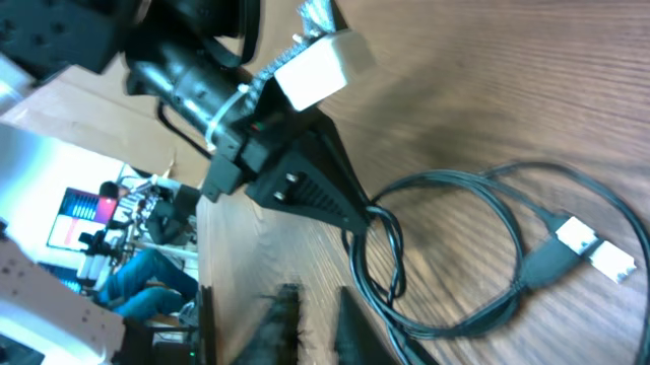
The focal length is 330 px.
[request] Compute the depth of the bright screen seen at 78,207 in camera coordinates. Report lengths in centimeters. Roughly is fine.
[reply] About 310 cm
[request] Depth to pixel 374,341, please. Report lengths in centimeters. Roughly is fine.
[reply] About 6 cm
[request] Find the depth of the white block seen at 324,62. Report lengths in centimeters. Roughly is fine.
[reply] About 16 cm
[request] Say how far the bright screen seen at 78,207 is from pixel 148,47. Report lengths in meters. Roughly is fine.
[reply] About 3.64 m
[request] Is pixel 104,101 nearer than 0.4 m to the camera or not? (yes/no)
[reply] No
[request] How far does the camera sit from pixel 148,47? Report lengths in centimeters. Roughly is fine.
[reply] About 21 cm
